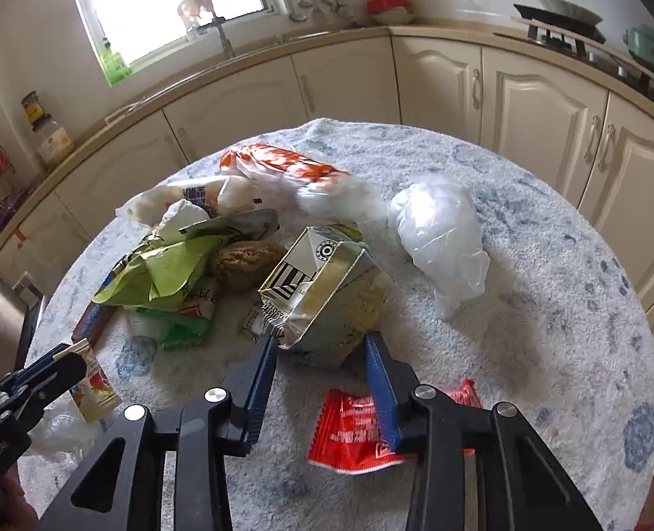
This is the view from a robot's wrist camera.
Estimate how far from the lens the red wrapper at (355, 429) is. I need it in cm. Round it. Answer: About 10 centimeters.
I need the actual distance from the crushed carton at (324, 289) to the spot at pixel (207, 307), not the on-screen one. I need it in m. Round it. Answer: Straight line: 0.08 meters.
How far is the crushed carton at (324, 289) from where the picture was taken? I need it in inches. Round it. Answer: Looks like 4 inches.
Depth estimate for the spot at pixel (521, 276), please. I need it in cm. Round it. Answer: Its depth is about 13 centimeters.
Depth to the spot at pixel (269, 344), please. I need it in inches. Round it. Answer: The depth is 4 inches.
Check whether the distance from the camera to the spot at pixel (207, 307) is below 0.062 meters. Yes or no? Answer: No
